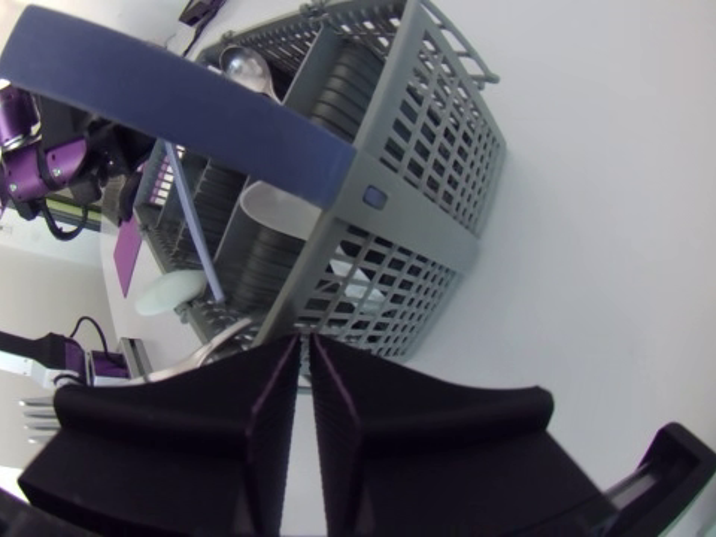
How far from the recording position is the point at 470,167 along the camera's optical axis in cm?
15.2

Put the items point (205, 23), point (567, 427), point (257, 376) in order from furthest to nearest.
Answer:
1. point (205, 23)
2. point (567, 427)
3. point (257, 376)

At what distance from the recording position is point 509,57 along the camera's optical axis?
0.594 feet

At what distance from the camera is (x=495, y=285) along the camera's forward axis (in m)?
0.173

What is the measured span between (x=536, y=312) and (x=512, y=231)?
45 mm

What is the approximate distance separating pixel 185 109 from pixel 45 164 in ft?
0.844

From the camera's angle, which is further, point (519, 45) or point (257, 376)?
point (519, 45)

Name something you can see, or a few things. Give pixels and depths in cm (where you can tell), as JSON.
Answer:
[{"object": "fork", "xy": [191, 361]}, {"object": "spoon", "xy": [234, 63]}, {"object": "basket wall", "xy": [427, 164], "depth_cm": 12.1}]

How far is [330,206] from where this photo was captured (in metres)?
0.094

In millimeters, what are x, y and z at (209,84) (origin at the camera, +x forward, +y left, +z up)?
(62, 32, 41)

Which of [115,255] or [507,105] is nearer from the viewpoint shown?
[507,105]

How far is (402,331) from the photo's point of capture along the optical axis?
0.166 metres

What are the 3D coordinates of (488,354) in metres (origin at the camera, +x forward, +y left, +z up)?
(0.168, -0.070, -0.045)

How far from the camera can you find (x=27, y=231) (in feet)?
5.536

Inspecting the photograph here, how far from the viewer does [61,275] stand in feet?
6.164

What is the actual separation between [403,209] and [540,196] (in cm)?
9.9

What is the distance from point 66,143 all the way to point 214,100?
0.246m

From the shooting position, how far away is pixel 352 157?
9.1cm
